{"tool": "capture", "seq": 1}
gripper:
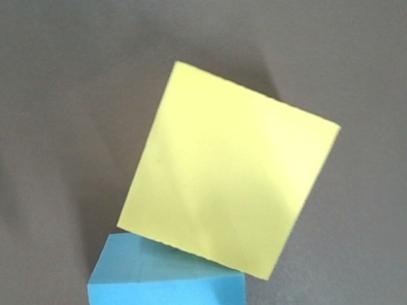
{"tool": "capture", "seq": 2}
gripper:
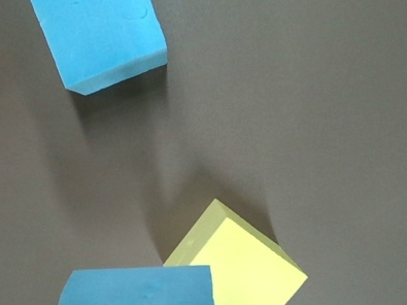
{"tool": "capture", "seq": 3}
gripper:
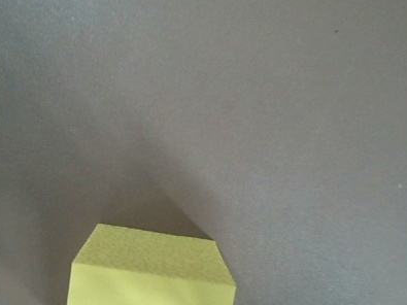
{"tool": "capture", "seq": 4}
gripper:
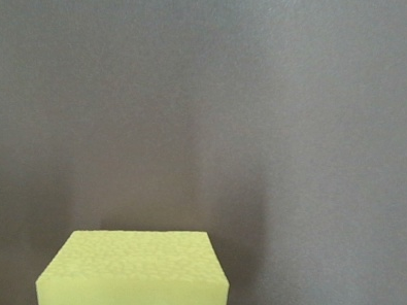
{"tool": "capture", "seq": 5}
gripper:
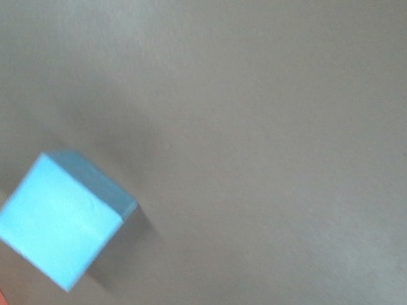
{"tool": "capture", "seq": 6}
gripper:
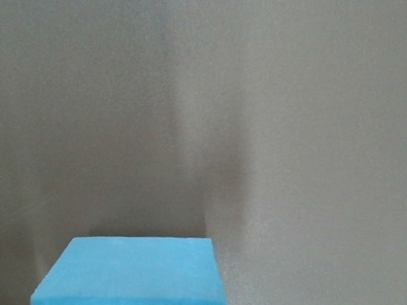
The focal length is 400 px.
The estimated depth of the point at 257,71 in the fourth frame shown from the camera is 7.2 in.
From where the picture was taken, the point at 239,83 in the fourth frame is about 7.2 in away.
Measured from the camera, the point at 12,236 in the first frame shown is 7.8 in away.
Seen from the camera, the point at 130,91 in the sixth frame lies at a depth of 6.7 in.
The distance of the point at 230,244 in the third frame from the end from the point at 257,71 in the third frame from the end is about 3.1 in.
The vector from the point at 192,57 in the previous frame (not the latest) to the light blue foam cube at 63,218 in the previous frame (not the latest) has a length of 5.5 in.
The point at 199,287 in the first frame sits 5.6 in from the camera.
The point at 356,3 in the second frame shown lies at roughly 11.2 in from the camera.
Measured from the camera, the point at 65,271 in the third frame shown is 7.7 in away.
